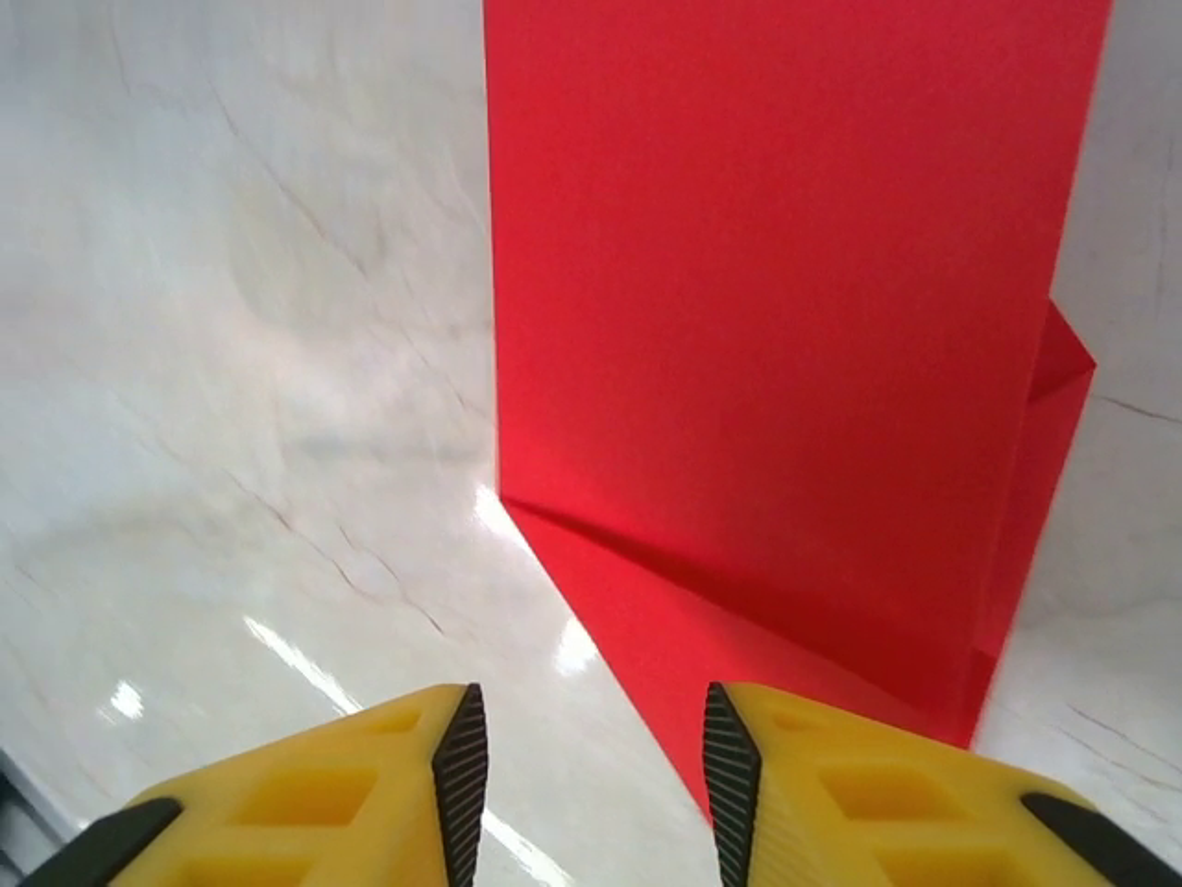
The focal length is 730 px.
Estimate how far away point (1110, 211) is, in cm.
10.6
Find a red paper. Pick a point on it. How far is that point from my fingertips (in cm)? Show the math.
Where the fingertips would meet: at (593, 720), depth ≈ 9.3 cm
Red paper: at (795, 374), depth ≈ 11.7 cm
Ahead = object depth − fingertip depth = 11.7 − 9.3 = 2.4 cm
Right of the fingertips ≈ 3.3 cm
Down from the fingertips ≈ -4.7 cm
Distance = √(ahead² + right² + down²) = √(2.4² + 3.3² + (-4.7)²) = 6.2 cm
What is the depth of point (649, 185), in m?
0.122
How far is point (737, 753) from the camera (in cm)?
7.5
